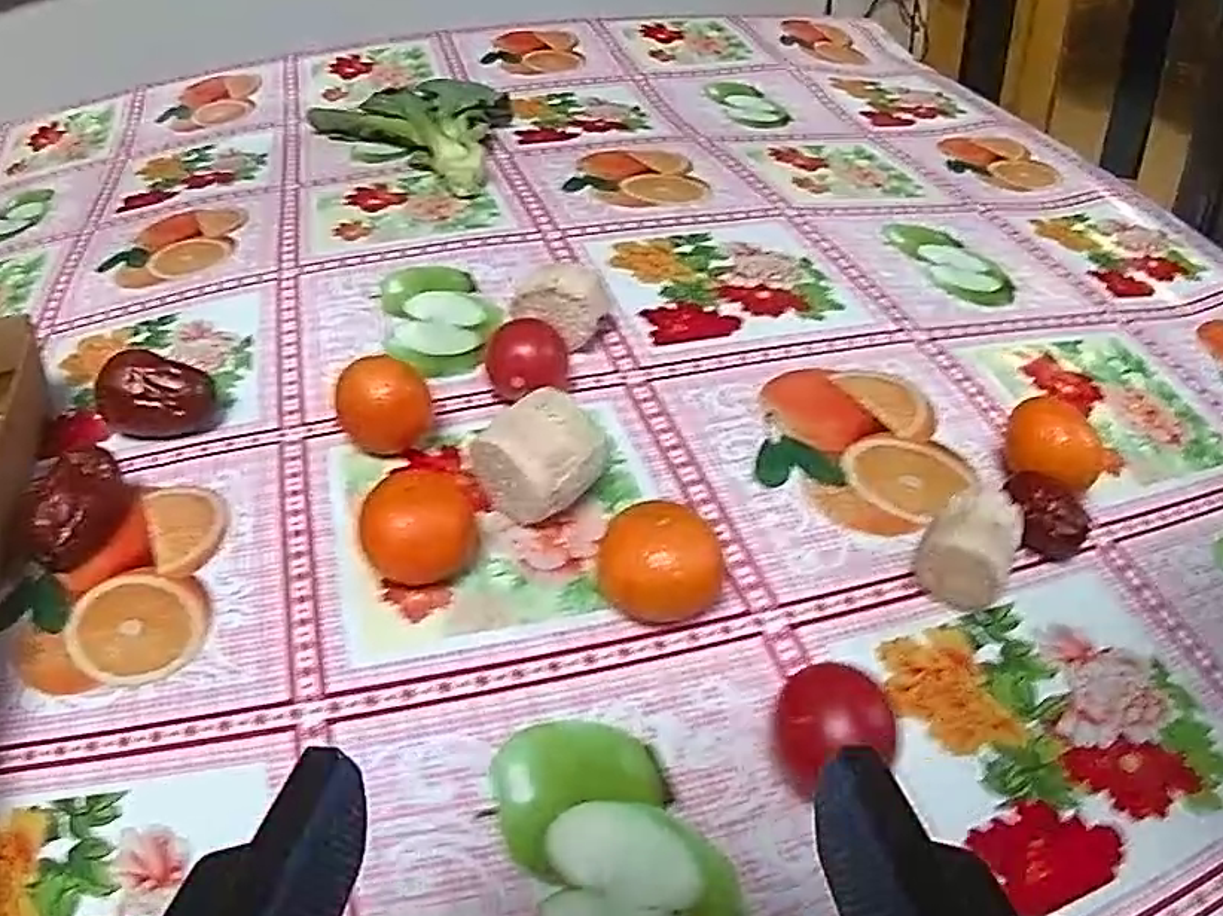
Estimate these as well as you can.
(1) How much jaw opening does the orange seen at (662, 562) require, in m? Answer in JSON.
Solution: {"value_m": 0.033}
